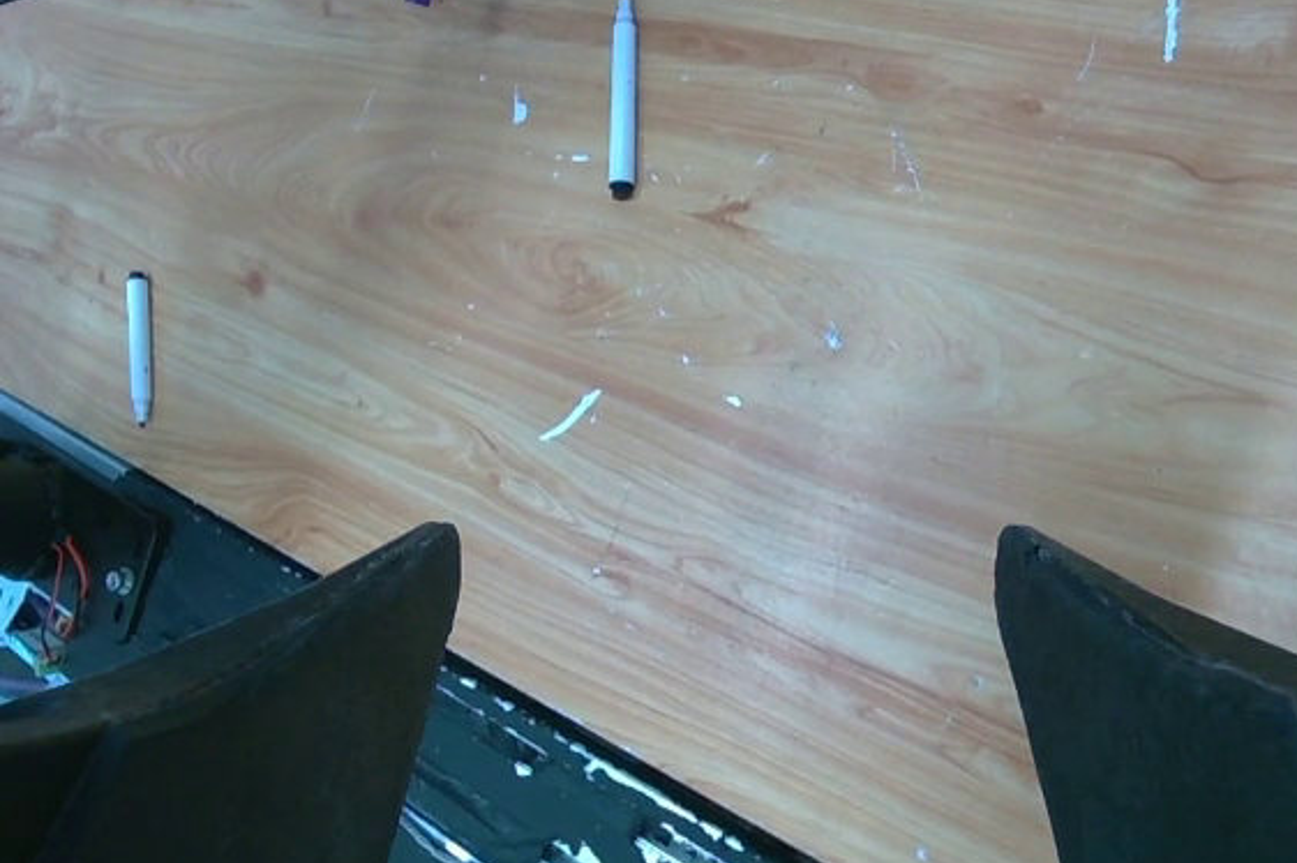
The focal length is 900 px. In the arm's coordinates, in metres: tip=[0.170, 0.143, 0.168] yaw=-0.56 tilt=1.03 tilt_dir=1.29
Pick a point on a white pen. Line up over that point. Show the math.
White pen: at (624, 40)
Spot straight below the gripper: (916, 533)
Error right in the picture ~ -0.111 m
Error up in the picture ~ 0.194 m
Picture right, in the arm's axes = (cos(yaw), sin(yaw)) = (cos(-0.56), sin(-0.56)) = (0.847, -0.531)
Picture up, in the arm's axes = (-sin(yaw), cos(yaw)) = (0.531, 0.847)
Move = error right * picture right + error up * picture up = -0.111 * (0.847, -0.531) + 0.194 * (0.531, 0.847) = (0.009, 0.223) m
Goal = tip + move = (0.170, 0.143) + (0.009, 0.223) = (0.179, 0.366) m
Length of the move = sqrt(0.009**2 + 0.223**2) = 0.223 m
Already lined up (within 0.02 m)? 0.223 >= 0.02, so no
